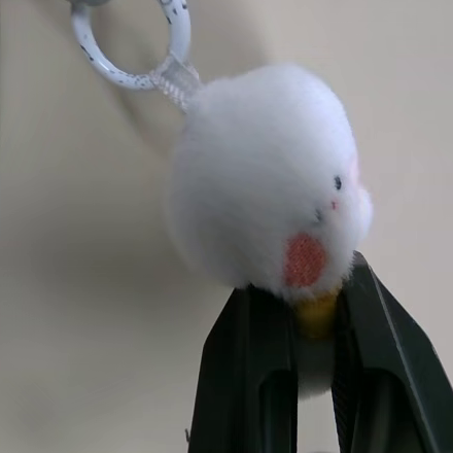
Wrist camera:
the white plush charm breadth (cm): 3.6
the white plush charm camera range (cm): 6.5
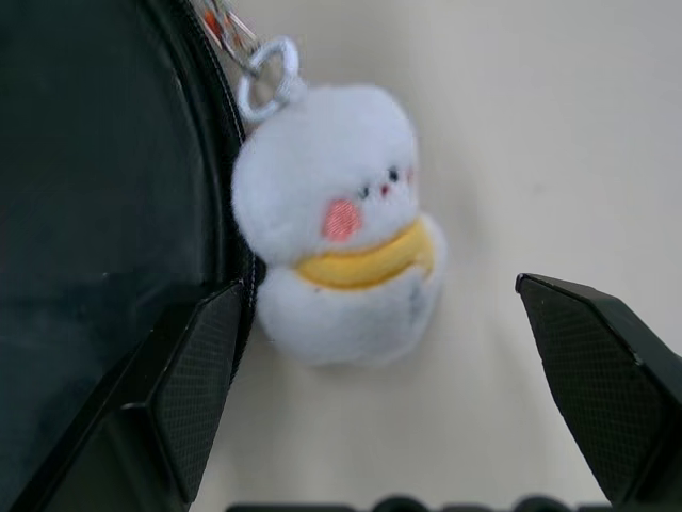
the white plush charm camera range (cm): 9.0
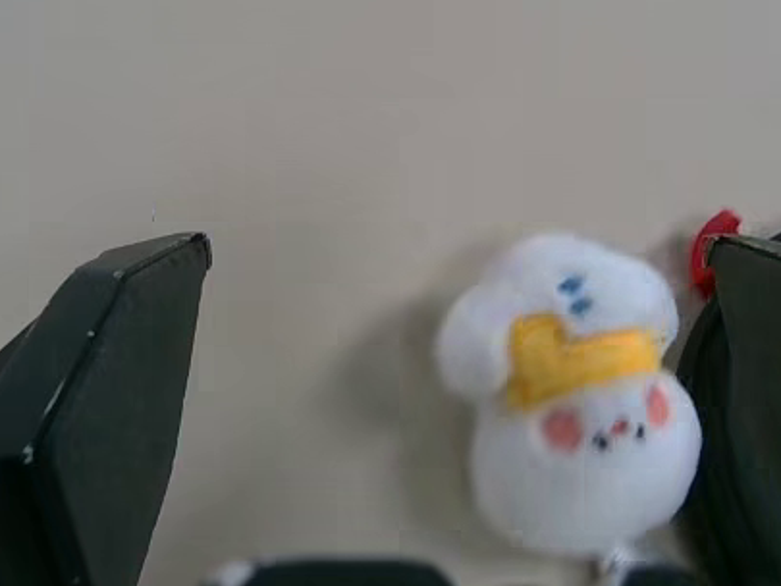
the small white plush charm camera range (cm): 16.6
